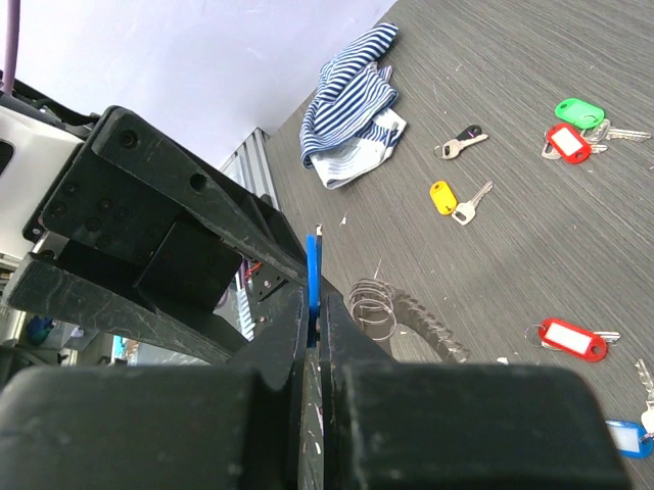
If the robot picked up the red-tagged key near (x=579, y=342) and carried it over to the yellow-tagged key near (x=441, y=194), would it move up or down in the image?
Answer: up
To reach the red-tagged key near (x=579, y=342), does the yellow-tagged key near (x=441, y=194) need to go left or right, judging by the image?
Answer: right
I'm trying to figure out the layout here. Is the yellow-tagged key near (x=441, y=194) on the left or the right of the green-tagged key near (x=575, y=111) in the photo?
Answer: left
Is the red-tagged key near (x=579, y=342) narrow enough for a 9 mm grip? (yes/no)
Answer: no
Is the blue tag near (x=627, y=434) a place that the green-tagged key near (x=575, y=111) reaches by moving closer to the camera or farther from the camera?
Answer: closer
Which vertical direction in the frame gets the yellow-tagged key near (x=441, y=194) over to the blue tag?
Answer: down
